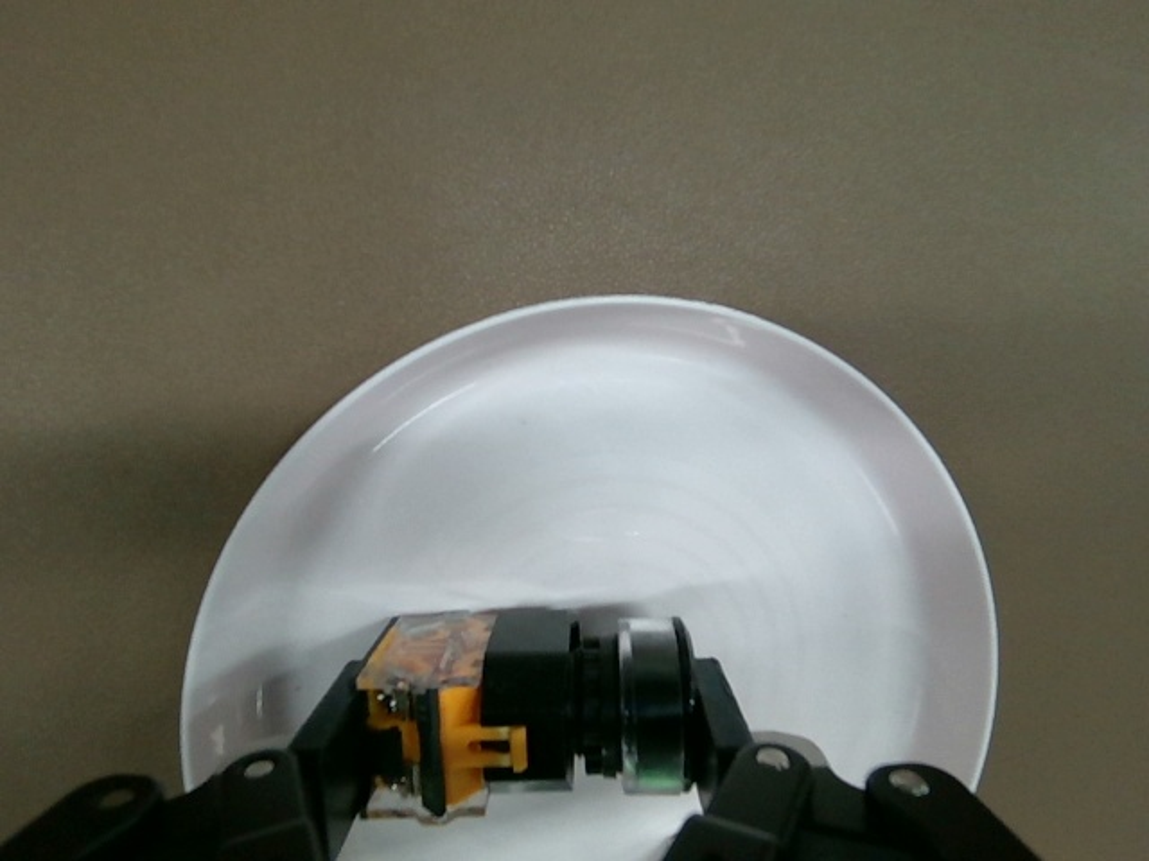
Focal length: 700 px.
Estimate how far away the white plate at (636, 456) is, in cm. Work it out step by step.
True size ≈ 16.9 cm
Edge pixels: (228, 542), (975, 541)
Size in the image = √((975 − 228)² + (542 − 541)²) = 747 px
Distance = focal length × true size ÷ size in the image = 700 × 16.9 ÷ 747 = 15.8 cm
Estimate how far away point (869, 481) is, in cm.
17.1
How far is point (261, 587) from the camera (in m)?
0.145
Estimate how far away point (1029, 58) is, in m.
0.175
